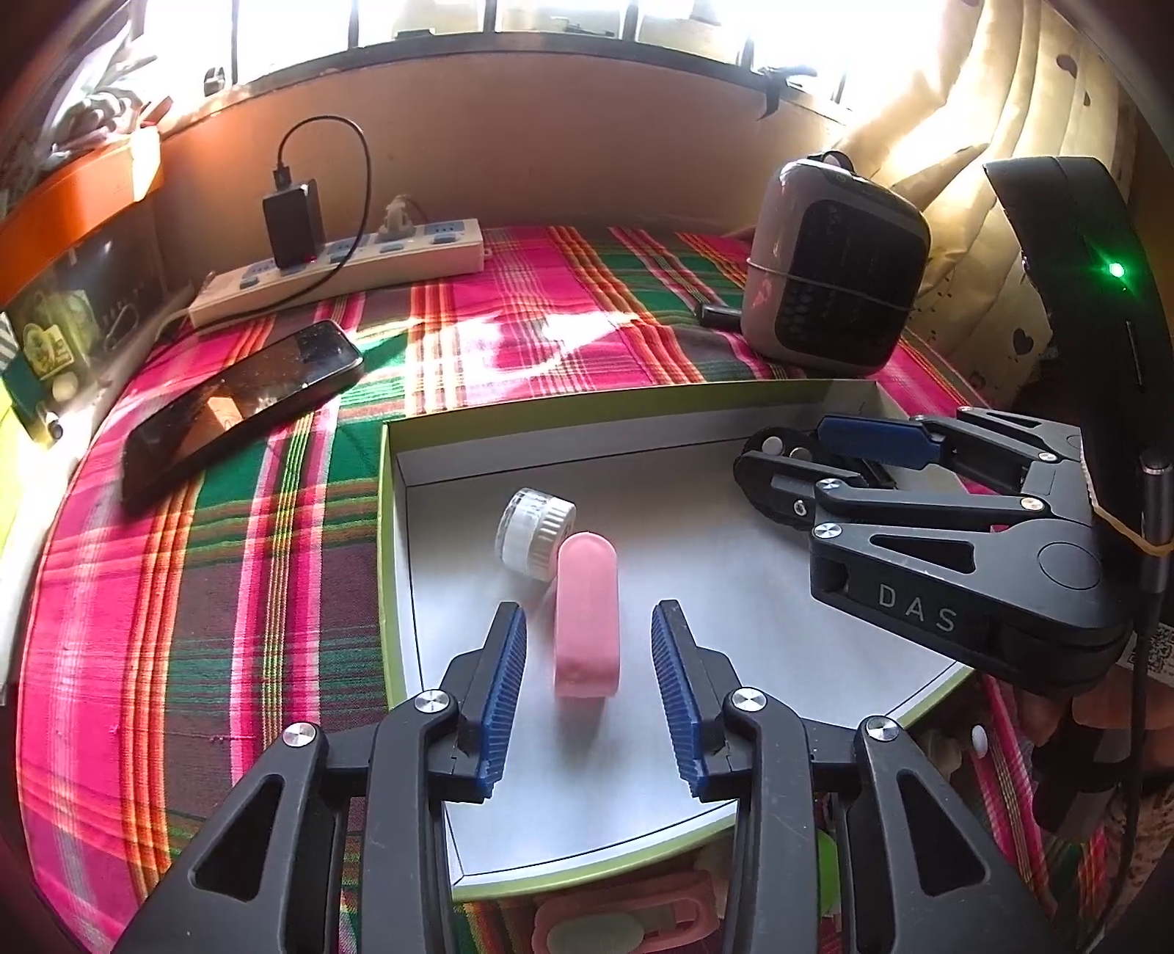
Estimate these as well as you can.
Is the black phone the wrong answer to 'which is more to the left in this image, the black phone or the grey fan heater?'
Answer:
No
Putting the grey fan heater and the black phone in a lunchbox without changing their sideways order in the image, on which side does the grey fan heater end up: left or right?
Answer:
Right
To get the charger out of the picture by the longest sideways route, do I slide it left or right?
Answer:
Right
